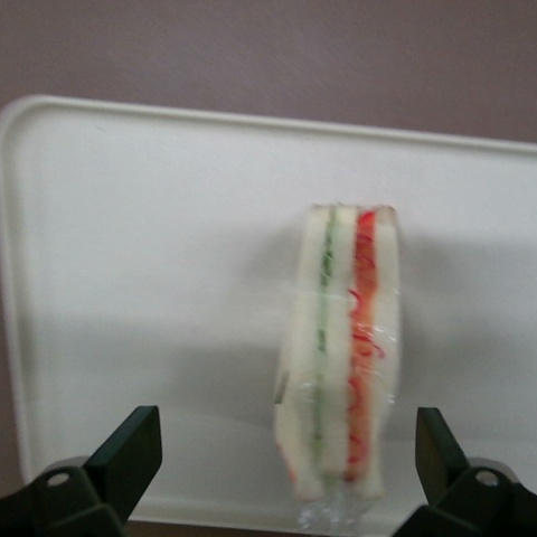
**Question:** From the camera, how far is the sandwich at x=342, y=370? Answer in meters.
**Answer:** Around 0.187 meters.

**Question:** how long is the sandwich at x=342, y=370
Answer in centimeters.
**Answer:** I'd guess 14.3 centimeters.

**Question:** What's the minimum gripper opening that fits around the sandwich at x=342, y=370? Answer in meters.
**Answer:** Best guess: 0.054 meters.

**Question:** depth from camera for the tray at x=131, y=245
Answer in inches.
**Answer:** Roughly 9.9 inches from the viewpoint.

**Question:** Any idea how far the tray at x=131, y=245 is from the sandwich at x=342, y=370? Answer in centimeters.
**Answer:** Best guess: 14.9 centimeters.

